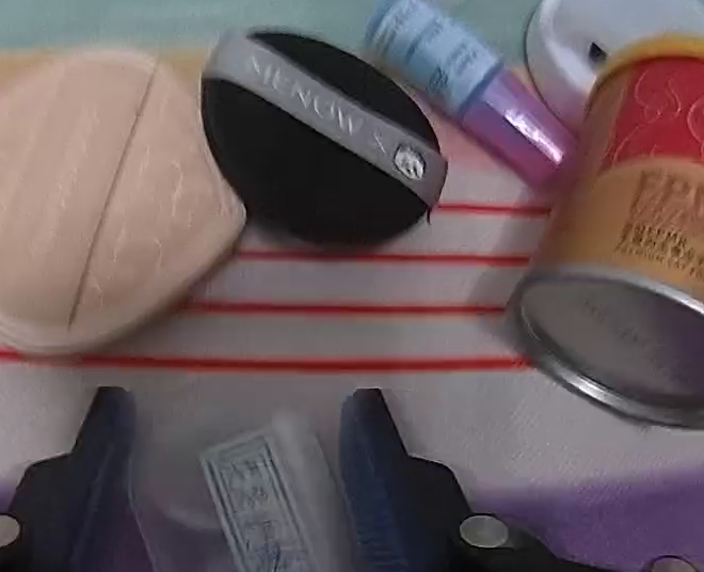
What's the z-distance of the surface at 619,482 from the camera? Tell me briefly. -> The range from the camera to the surface at 619,482 is 0.136 metres.
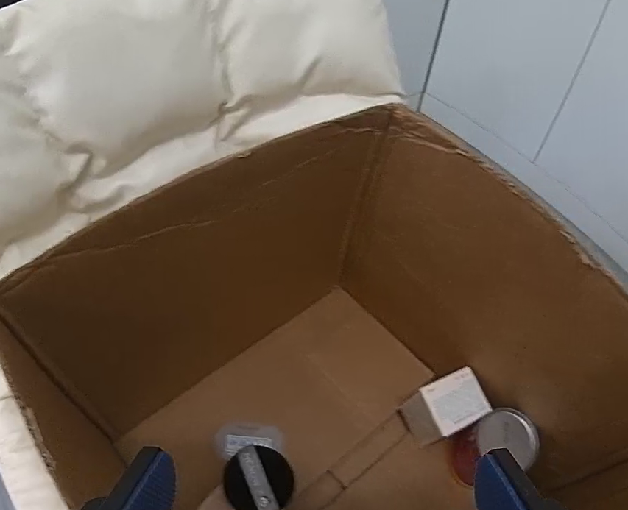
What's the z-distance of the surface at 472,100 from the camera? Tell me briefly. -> The range from the camera to the surface at 472,100 is 1.267 metres.
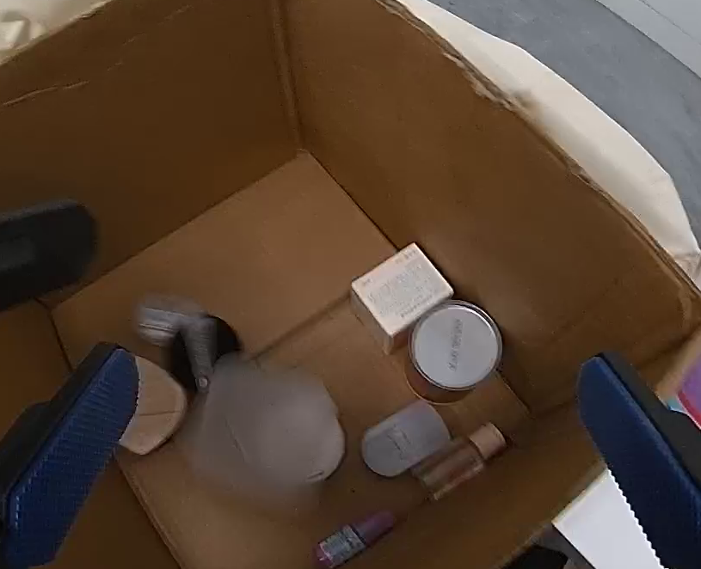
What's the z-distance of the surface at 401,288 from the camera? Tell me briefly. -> The range from the camera to the surface at 401,288 is 0.333 metres.
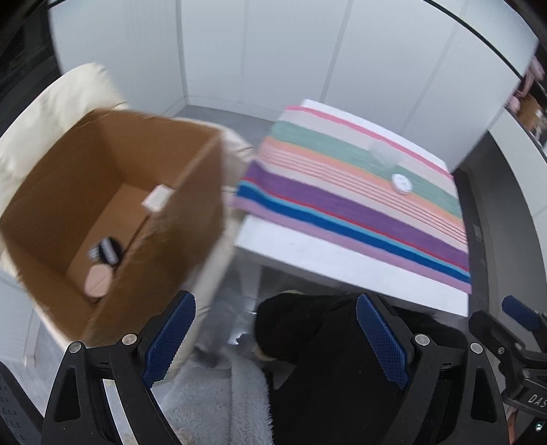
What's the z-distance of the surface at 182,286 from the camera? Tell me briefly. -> The range from the camera to the surface at 182,286 is 0.275 metres.
